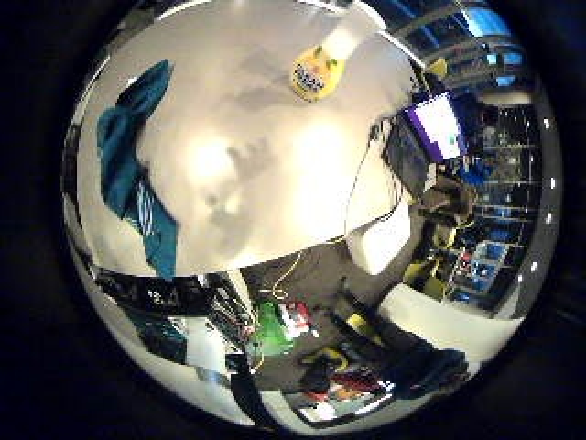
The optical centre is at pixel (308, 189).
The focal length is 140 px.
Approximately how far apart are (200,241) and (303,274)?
3.642 ft

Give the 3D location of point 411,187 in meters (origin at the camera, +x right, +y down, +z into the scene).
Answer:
(0.418, 0.015, 0.499)

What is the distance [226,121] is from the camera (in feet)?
0.798

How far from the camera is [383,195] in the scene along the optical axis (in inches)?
17.22

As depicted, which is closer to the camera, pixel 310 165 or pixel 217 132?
pixel 217 132

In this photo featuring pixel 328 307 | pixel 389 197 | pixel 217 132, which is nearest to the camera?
pixel 217 132

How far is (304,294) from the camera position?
110.2 centimetres

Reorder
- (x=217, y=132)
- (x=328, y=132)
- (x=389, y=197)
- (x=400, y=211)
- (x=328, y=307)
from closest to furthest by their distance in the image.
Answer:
(x=217, y=132) → (x=328, y=132) → (x=389, y=197) → (x=400, y=211) → (x=328, y=307)

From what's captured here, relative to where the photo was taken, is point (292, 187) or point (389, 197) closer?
point (292, 187)

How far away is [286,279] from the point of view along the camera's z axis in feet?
3.358

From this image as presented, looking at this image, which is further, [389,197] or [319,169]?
[389,197]

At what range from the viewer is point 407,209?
112.1cm

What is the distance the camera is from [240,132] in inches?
10.15

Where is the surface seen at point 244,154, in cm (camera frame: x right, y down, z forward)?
(-13.8, -6.1, 26.3)

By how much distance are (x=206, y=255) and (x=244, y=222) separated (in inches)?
4.69

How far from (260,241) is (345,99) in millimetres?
442

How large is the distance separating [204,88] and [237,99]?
0.090 metres

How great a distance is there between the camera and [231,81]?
23.9 cm

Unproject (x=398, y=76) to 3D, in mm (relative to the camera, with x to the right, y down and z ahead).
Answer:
(466, -582, 529)

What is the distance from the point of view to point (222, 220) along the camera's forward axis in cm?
24.5

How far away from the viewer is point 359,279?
1396mm

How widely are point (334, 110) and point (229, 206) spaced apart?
1.151 feet

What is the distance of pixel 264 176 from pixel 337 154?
19.4 cm
